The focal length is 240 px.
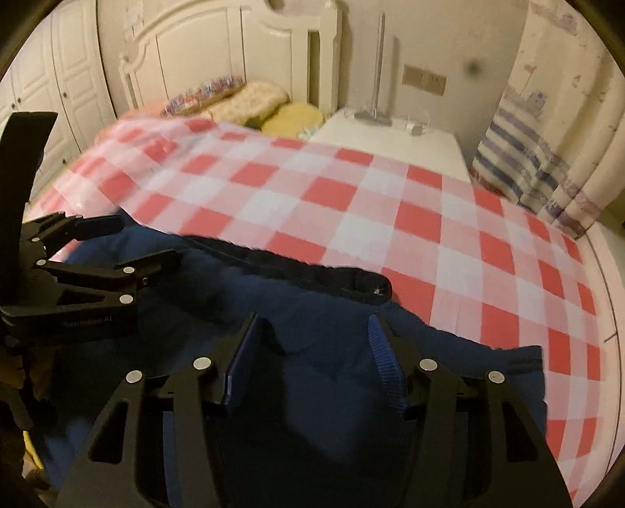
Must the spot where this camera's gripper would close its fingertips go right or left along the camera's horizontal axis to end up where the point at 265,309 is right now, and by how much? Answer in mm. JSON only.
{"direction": "left", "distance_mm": 29}

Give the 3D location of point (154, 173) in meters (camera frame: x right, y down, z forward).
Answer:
(-0.274, -0.146, 0.329)

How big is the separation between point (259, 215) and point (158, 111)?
1205 mm

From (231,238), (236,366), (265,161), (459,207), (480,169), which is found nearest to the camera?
(236,366)

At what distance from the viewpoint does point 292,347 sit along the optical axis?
0.125 metres

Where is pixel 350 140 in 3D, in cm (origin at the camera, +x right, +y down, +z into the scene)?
(11.5, -36.9, 68.7)

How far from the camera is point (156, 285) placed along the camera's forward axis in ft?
0.447

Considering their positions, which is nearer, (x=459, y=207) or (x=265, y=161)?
(x=459, y=207)

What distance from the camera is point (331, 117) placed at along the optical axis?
84.9 centimetres

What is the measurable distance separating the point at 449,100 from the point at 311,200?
0.892m

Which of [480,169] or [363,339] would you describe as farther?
[480,169]

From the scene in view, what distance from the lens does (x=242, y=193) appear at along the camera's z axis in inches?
11.35

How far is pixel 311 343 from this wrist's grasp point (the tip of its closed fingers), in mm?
11

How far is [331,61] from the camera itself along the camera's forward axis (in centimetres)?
70.7

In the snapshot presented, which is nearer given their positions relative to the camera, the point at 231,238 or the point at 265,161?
the point at 231,238

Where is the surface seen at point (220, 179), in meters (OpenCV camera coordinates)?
(-0.133, -0.111, 0.310)

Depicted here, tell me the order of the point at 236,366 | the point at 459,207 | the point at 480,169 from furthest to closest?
the point at 480,169 → the point at 459,207 → the point at 236,366

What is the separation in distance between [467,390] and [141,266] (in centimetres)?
17.7

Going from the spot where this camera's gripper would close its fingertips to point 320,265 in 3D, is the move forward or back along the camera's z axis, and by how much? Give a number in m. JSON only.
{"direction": "forward", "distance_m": 0.077}

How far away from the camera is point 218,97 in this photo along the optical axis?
711 millimetres

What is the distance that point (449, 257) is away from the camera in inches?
9.01

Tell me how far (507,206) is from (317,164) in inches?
12.44

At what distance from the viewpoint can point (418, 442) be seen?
4.4 cm

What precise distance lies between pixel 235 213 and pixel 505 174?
75.9cm

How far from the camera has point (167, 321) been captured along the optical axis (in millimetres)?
126

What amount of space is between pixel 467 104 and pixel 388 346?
1.056m

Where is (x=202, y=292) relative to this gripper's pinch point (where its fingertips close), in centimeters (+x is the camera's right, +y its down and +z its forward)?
(-7.1, -1.5, 1.1)
